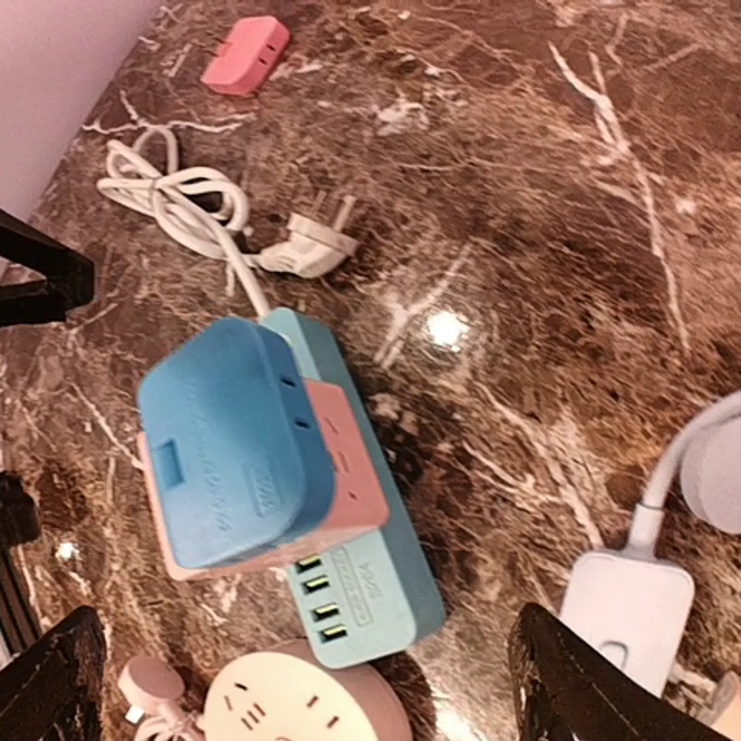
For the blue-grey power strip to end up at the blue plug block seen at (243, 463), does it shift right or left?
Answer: left
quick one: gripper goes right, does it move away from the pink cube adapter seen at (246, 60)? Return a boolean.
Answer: True
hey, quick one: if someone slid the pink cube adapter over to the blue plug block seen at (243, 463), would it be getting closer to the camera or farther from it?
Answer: closer
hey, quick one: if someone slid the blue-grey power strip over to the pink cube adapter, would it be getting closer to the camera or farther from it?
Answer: farther
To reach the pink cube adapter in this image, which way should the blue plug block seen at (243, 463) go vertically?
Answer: up
